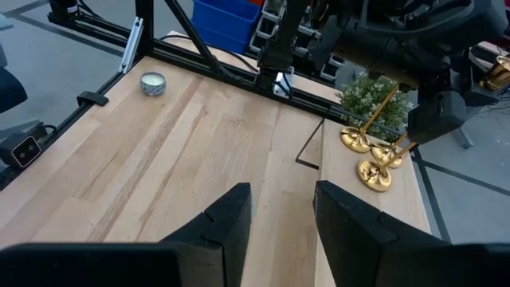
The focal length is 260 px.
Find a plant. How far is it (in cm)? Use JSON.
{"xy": [363, 94], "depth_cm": 61.7}
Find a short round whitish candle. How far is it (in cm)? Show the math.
Pixel: (153, 83)
Endpoints: (153, 72), (153, 96)
Size in pixels = 96 - 72 = 24 px
True size ~ 6.3 cm
Depth = focal length * true size / size in pixels = 260 * 6.3 / 24 = 68.2 cm
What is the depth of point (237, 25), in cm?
220.7
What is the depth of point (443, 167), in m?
2.31
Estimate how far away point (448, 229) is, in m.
1.82
